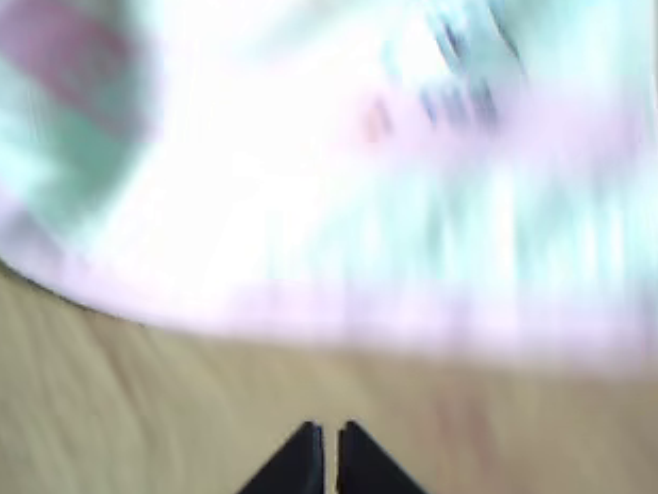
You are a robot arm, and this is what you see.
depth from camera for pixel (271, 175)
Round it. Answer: The range from the camera to pixel (271, 175) is 23 cm.
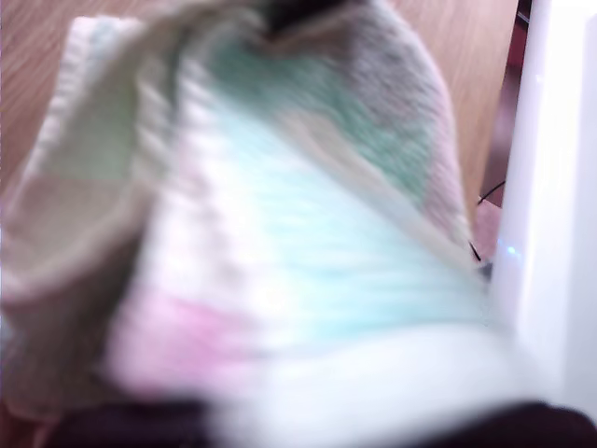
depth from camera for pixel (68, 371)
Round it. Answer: The range from the camera to pixel (68, 371) is 12 cm.
